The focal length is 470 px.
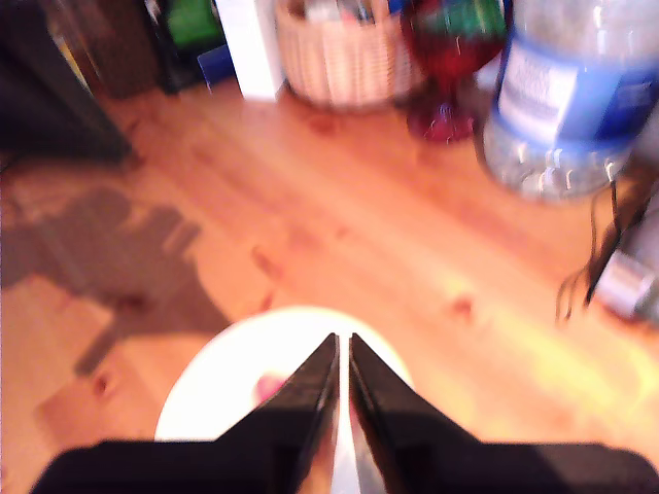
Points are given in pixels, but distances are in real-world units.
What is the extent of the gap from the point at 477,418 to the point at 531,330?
3.94 inches

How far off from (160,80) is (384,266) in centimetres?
48.1

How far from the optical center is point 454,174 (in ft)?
1.84

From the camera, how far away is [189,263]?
49.8 cm

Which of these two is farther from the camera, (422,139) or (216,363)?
(422,139)

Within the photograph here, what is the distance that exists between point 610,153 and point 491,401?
273 millimetres

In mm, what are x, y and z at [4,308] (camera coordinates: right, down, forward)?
(-335, 62, 476)

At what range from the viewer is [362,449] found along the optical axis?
0.10 m

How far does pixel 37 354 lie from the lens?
44.0 centimetres

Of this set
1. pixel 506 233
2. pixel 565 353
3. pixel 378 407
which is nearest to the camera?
pixel 378 407

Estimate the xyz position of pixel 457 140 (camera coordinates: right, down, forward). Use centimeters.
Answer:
(15.5, -13.6, 59.6)

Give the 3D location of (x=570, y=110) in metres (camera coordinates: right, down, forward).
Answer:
(0.214, -0.124, 0.429)

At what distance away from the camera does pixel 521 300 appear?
447 millimetres

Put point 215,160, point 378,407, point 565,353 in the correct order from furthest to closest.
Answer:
point 215,160, point 565,353, point 378,407

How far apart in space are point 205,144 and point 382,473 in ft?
1.96

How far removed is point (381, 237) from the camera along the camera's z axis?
1.663ft

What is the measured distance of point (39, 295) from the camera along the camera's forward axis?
1.583 feet

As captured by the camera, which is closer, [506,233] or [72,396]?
[72,396]

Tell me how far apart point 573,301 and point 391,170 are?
249 mm

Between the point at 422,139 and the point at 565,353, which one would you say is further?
the point at 422,139

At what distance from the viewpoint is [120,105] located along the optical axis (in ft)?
2.28

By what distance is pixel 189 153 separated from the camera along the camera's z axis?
0.61m

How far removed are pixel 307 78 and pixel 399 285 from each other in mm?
318
